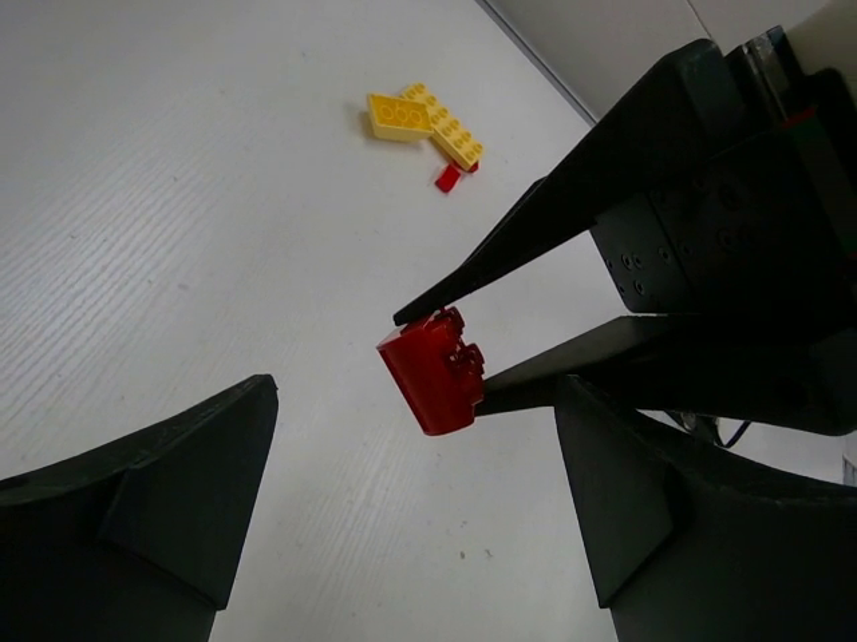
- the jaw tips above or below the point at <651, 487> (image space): above
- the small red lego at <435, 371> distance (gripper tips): 0.3 in
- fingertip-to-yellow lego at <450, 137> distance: 16.0 in
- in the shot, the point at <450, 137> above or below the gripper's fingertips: above
